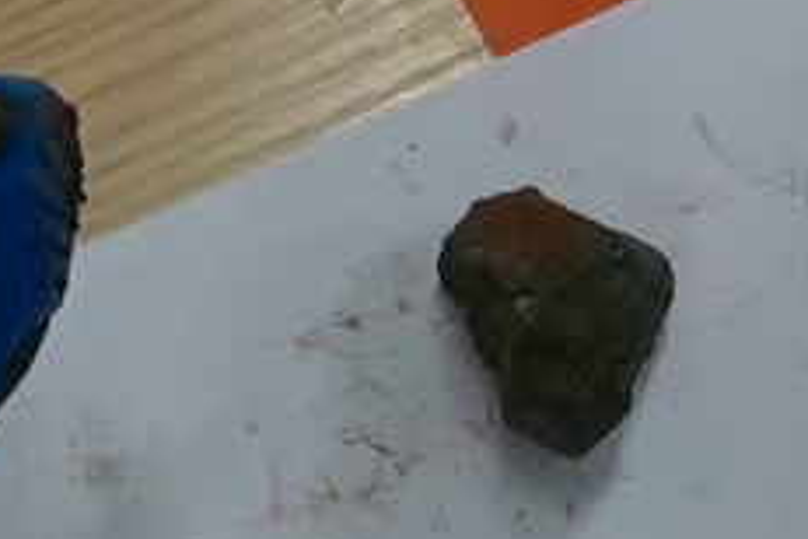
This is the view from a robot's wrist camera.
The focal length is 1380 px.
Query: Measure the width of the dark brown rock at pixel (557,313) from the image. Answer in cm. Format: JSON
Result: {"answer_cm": 2.5}
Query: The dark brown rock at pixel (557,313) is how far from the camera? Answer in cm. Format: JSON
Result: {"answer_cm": 14.1}
